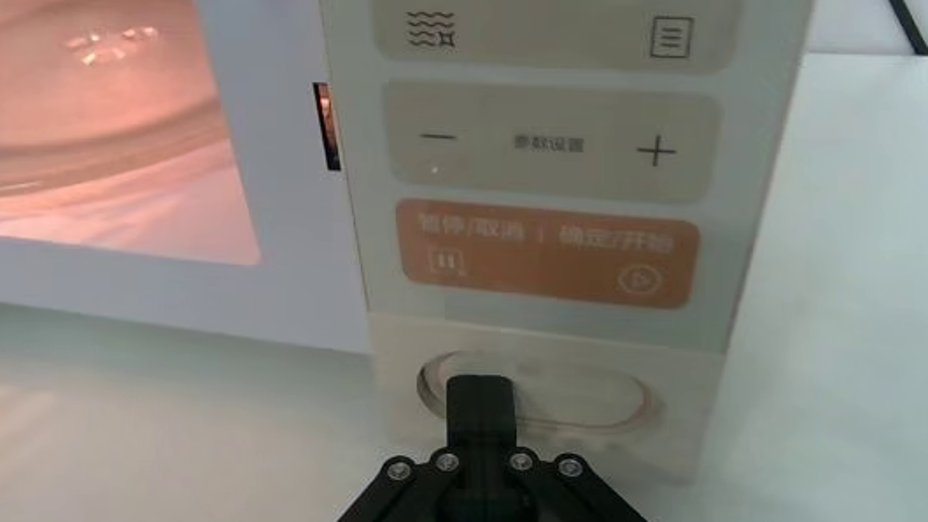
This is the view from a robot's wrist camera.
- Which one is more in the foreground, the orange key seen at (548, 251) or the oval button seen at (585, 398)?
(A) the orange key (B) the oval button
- A
